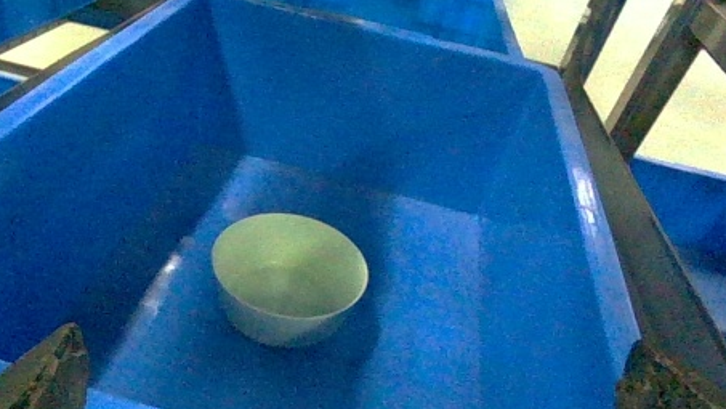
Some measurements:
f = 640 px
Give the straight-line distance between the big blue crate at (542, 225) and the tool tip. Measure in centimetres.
Looks like 39cm.

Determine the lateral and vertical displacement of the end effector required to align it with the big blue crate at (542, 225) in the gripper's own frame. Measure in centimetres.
It's 16cm to the right and 17cm down.

